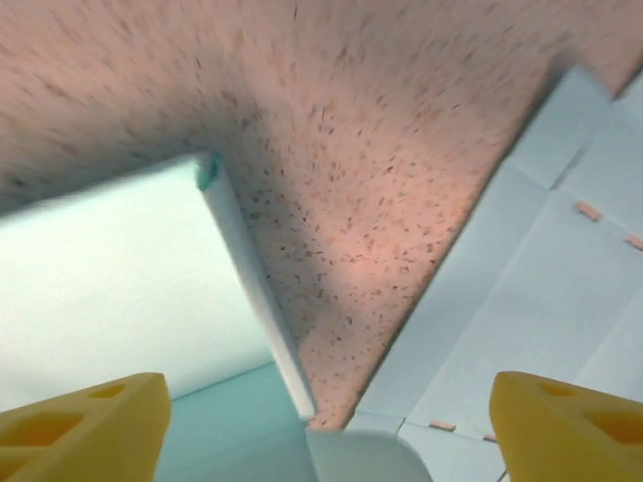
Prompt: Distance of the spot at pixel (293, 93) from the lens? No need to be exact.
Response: 15 cm.

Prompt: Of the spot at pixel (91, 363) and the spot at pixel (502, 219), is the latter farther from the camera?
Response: Yep.

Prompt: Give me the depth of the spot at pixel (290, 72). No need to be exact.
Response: 14 cm.

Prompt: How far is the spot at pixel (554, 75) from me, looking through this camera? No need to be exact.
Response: 17 cm.

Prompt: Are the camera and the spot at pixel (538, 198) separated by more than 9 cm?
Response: Yep.

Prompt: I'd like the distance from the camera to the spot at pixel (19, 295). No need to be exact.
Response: 15 cm.

